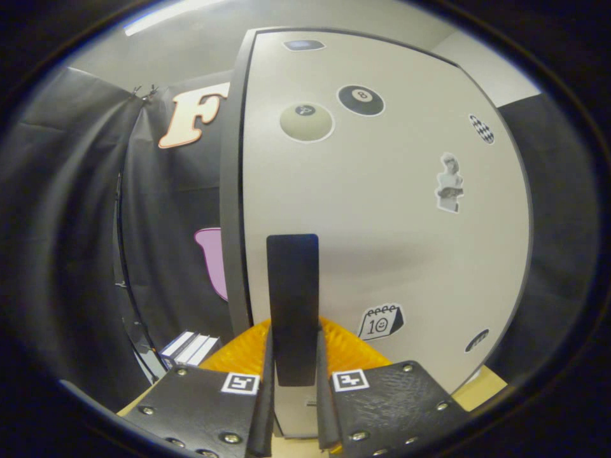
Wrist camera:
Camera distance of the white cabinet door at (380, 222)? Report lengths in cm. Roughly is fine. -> 15
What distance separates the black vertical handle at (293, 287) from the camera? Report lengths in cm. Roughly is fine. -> 12
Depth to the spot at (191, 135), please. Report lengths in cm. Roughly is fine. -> 57
